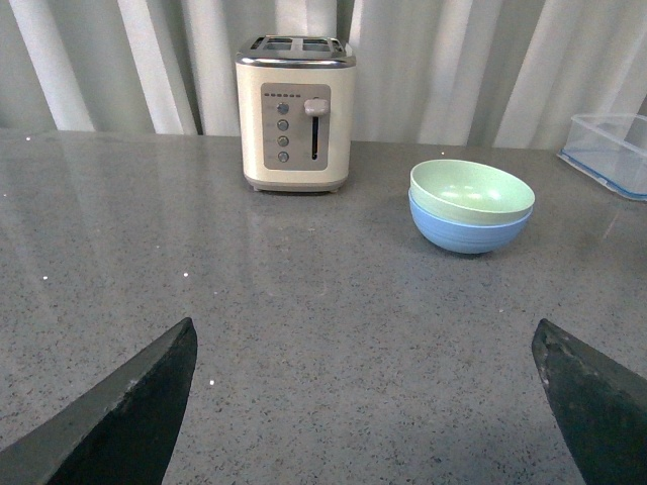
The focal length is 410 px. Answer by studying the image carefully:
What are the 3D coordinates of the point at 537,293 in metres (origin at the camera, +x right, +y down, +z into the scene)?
(0.218, 0.046, 0.408)

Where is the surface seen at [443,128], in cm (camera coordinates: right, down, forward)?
(22.9, -22.8, 76.5)

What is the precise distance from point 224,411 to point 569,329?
0.31m

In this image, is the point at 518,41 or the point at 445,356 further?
the point at 518,41

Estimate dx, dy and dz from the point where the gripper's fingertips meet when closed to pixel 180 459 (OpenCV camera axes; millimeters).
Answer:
(-99, 112, 151)

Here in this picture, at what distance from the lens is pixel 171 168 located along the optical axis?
650 millimetres

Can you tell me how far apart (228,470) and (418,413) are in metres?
0.13

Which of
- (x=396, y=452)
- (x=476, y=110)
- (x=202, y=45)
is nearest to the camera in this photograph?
(x=396, y=452)

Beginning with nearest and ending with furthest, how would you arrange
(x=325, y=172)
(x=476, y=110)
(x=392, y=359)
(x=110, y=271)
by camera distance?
(x=392, y=359), (x=110, y=271), (x=325, y=172), (x=476, y=110)

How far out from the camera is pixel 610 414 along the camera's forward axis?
7.7cm

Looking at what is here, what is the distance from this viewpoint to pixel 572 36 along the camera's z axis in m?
0.69

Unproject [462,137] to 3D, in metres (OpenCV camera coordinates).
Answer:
(0.269, -0.214, 0.776)

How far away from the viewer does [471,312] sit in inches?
14.91

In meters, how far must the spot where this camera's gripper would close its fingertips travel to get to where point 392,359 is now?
0.24

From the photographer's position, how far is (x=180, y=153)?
0.71m

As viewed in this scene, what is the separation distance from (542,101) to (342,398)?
2.317ft

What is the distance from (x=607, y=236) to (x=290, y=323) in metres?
0.43

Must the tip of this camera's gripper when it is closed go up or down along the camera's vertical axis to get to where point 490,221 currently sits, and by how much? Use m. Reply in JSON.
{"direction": "up", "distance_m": 0.048}

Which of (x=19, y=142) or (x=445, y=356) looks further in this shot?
(x=19, y=142)

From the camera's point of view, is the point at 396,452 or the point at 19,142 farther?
the point at 19,142

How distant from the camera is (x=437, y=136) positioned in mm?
774

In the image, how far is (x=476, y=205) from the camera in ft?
1.67

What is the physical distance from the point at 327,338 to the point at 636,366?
0.26m

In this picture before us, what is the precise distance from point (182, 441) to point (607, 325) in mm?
376

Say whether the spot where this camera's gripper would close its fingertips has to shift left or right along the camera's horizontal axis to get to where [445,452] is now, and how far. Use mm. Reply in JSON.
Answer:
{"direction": "right", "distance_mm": 71}

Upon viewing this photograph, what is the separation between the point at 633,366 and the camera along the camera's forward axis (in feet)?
1.09

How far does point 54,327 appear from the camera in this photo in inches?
13.46
